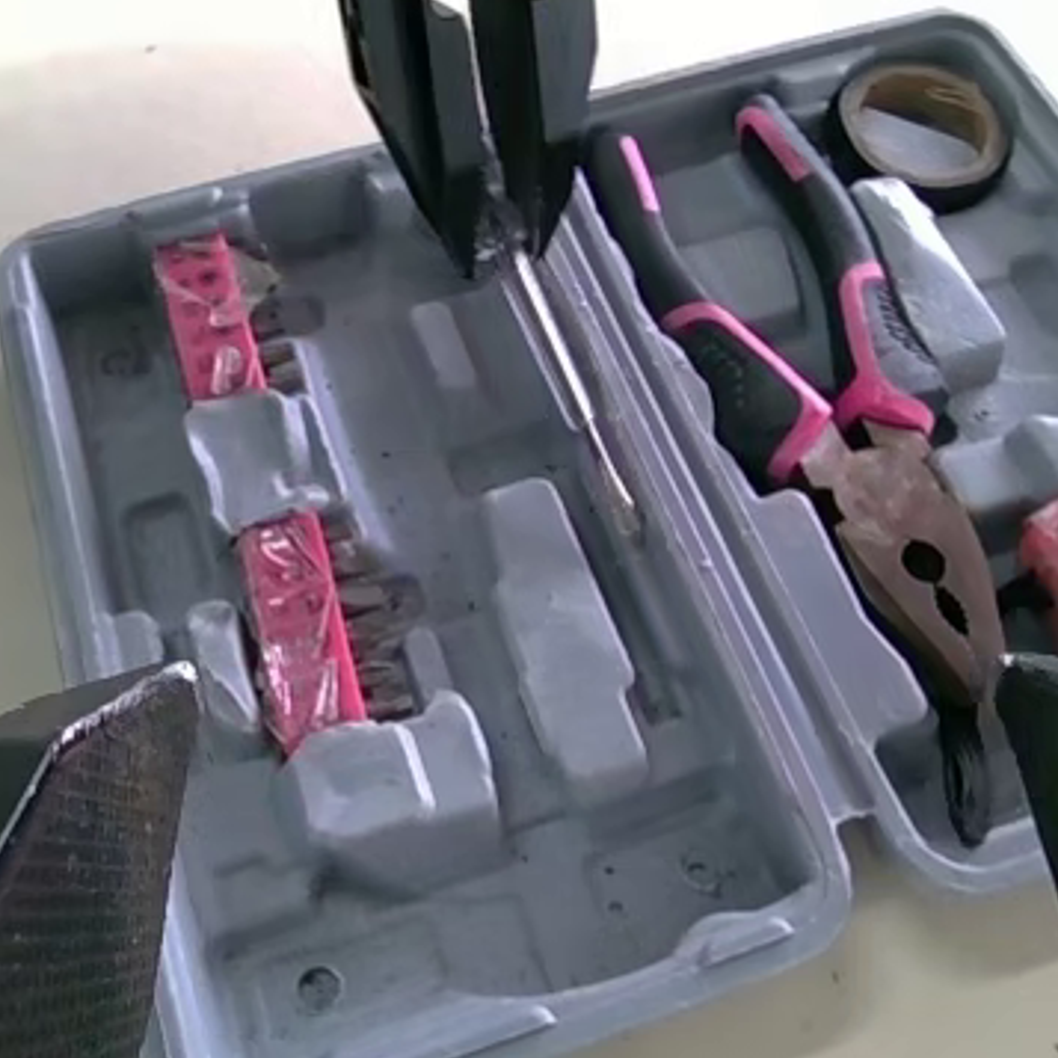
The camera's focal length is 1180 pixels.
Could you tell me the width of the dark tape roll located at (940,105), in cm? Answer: 4.2 cm
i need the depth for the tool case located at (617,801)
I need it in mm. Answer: 208 mm
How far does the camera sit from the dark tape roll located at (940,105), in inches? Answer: 11.2 in
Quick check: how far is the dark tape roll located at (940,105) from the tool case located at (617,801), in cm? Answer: 19.6 cm
